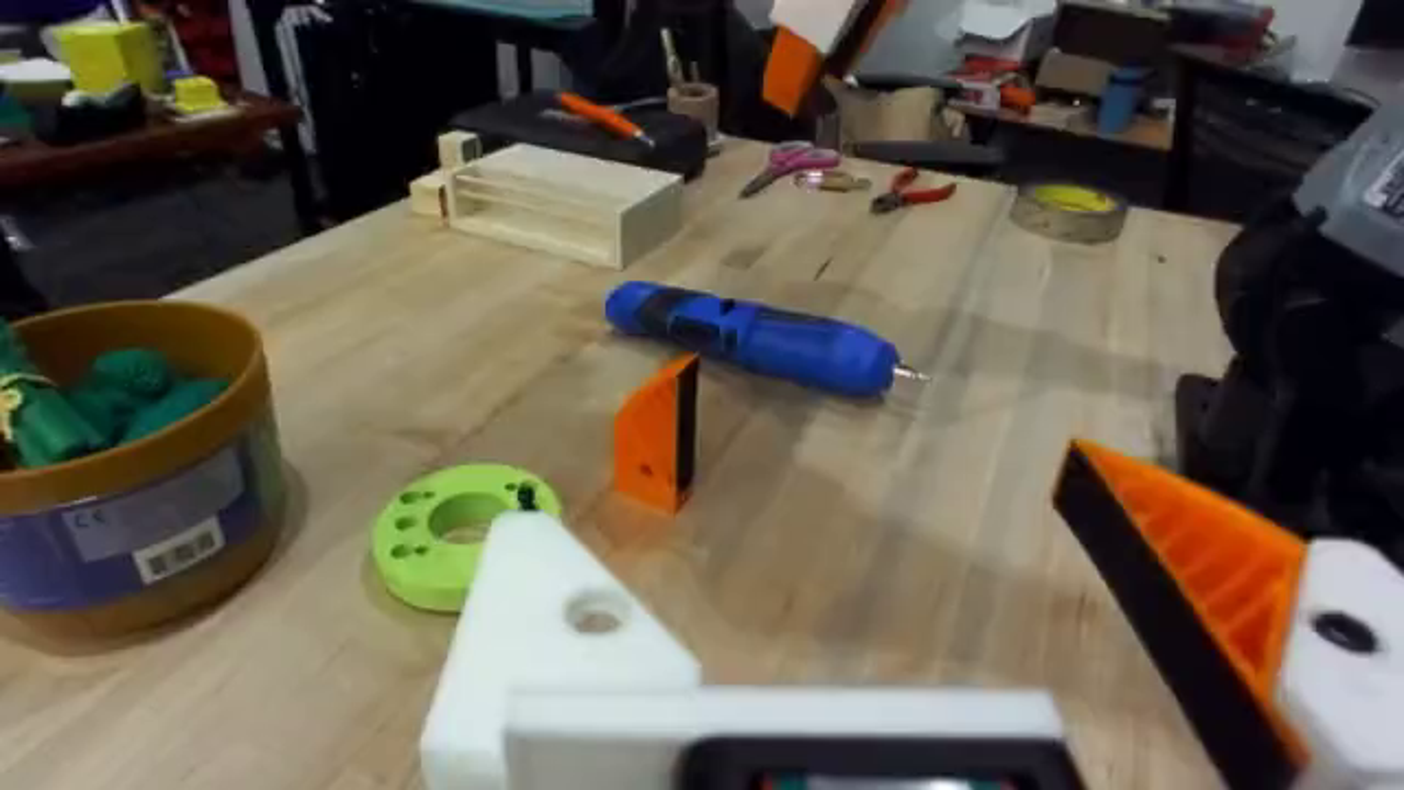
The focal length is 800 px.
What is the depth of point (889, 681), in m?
0.34
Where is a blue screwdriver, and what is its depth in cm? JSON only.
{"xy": [753, 341], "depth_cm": 52.1}
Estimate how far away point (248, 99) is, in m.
1.48
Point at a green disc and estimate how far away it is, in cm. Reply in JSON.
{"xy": [457, 529], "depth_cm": 40.0}
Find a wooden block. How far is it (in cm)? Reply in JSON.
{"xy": [549, 198], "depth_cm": 69.1}
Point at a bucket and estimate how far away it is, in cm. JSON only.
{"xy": [134, 475], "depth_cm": 29.8}
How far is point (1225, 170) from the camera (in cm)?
139.2
